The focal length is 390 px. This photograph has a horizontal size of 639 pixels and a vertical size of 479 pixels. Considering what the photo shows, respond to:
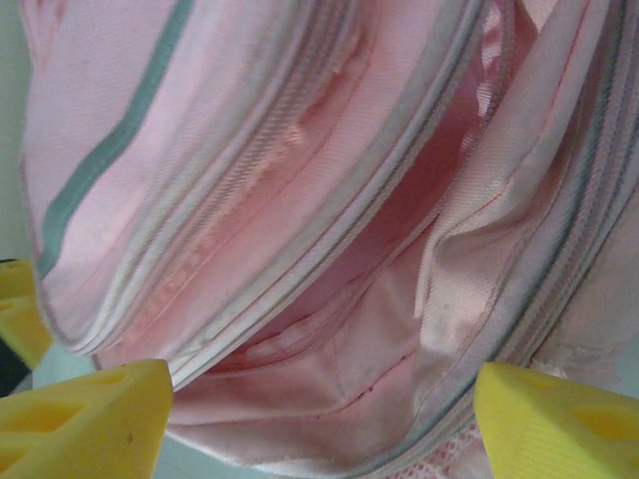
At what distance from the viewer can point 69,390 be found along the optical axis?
0.07 m

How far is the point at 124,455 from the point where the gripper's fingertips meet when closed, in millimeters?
44

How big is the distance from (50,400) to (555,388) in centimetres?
9.6

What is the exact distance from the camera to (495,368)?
0.09 meters

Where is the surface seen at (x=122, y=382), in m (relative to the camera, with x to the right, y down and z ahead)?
(-0.039, 0.029, 0.078)

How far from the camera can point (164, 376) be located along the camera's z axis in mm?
91

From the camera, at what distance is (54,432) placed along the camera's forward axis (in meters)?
0.06

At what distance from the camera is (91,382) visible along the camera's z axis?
0.08m

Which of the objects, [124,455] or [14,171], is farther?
[14,171]

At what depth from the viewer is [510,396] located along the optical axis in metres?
0.08

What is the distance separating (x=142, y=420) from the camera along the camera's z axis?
8.1cm

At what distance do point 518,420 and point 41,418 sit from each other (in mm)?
90

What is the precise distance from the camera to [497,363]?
8.7 centimetres

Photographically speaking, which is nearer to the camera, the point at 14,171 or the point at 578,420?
the point at 578,420

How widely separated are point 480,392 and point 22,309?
22.1cm

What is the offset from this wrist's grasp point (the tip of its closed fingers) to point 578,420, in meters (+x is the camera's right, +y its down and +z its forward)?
(0.043, -0.003, -0.028)

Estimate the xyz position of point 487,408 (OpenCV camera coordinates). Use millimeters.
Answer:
(38, 38, 88)

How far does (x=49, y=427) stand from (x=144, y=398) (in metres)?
0.02

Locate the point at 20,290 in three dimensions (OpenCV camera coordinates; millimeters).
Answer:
(-192, 33, 251)

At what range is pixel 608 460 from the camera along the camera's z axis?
5.5cm

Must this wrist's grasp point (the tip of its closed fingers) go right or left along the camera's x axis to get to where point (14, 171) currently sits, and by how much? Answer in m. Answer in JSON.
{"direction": "left", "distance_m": 0.462}
